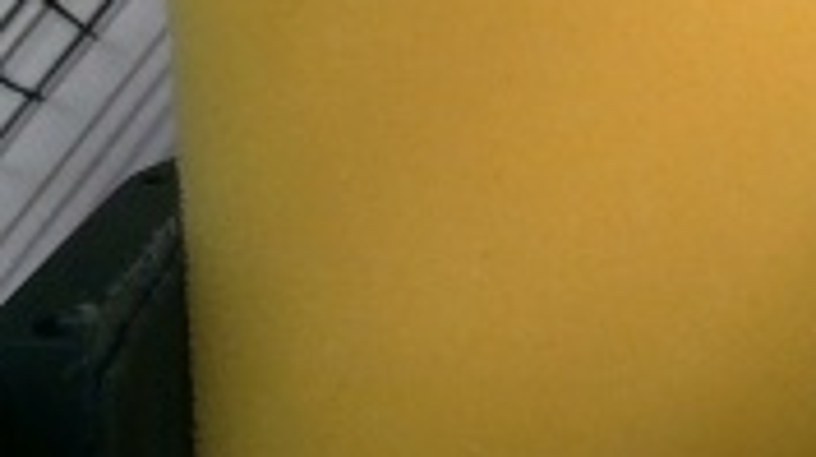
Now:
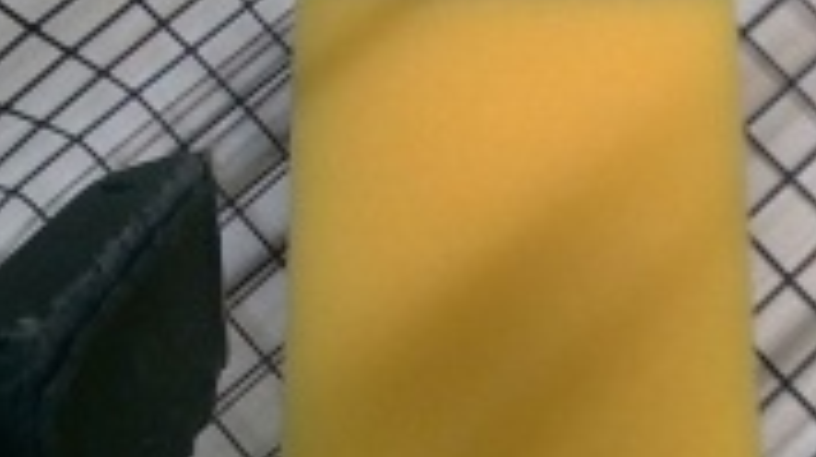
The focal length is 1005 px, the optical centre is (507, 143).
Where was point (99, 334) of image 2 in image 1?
on the gripper
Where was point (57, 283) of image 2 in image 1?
on the gripper
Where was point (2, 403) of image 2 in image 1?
on the gripper
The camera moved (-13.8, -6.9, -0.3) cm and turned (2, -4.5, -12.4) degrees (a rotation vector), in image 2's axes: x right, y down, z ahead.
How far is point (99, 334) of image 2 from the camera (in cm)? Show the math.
In image 1: it moves with the camera, so can't triangulate
Estimated depth ≈ 7.0 cm
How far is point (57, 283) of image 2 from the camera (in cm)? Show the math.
In image 1: it moves with the camera, so can't triangulate
Estimated depth ≈ 7.1 cm
